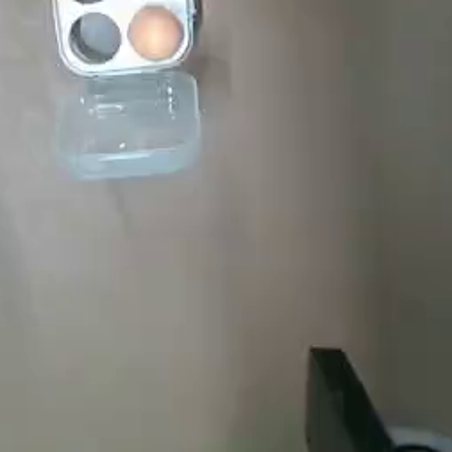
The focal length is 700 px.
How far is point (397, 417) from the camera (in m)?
0.64
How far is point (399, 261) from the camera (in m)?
0.60
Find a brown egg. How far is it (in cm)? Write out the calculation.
Pixel: (154, 29)
Opposite edges: (134, 17), (176, 49)
Size in the image = √((176 - 134)² + (49 - 17)²) = 53 px
Physical size ≈ 4.0 cm
Depth = focal length · physical size / size in the image = 700 · 4.0 / 53 = 52.8 cm
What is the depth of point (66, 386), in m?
0.65
